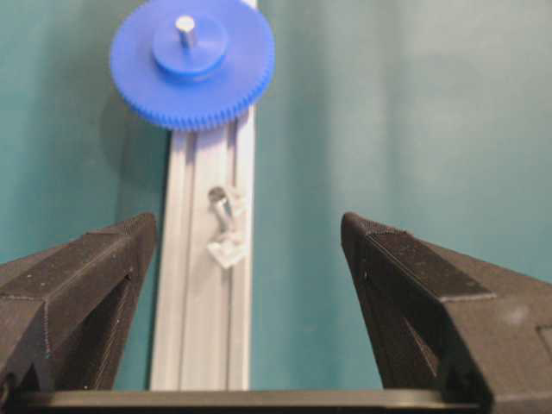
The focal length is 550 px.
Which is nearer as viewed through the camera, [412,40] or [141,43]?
[141,43]

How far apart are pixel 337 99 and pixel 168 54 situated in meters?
0.142

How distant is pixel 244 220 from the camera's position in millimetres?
390

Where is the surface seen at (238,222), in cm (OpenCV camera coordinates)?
(-1.9, 1.3, 38.8)

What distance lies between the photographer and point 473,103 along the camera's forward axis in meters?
0.447

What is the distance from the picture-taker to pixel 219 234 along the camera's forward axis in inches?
15.09

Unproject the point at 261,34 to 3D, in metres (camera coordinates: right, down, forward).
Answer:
(-0.003, -0.127, 0.415)

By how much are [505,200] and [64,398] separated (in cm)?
38.6

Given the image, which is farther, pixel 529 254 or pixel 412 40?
pixel 412 40

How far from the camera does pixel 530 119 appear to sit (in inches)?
17.27

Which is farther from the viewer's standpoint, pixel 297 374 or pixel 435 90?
pixel 435 90

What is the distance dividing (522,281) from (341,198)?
0.312m

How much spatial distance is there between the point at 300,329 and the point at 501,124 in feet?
0.754

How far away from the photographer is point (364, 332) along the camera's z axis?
0.379m

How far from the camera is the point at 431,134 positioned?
0.436 meters

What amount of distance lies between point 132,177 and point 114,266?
1.026ft

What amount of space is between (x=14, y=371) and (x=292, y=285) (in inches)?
12.28

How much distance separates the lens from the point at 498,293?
9.8 cm

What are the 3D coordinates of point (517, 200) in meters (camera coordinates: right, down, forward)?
(0.189, -0.002, 0.410)

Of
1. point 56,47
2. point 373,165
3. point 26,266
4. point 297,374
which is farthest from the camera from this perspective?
point 56,47

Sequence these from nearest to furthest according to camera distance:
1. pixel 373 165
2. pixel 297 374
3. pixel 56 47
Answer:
pixel 297 374 → pixel 373 165 → pixel 56 47

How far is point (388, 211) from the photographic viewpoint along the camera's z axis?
41.1 cm

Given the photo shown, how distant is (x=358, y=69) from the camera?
464mm
